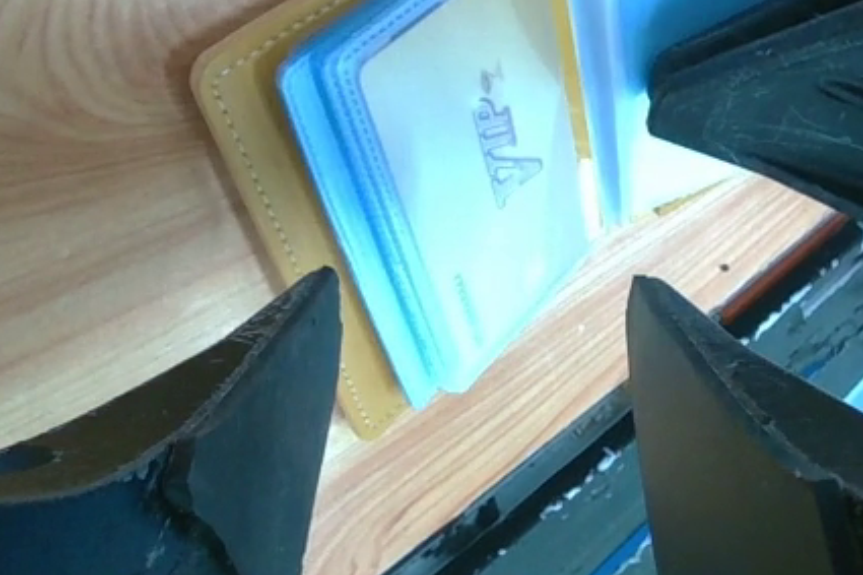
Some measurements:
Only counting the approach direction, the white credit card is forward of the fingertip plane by 39 millimeters.
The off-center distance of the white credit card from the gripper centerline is 4 millimeters left.
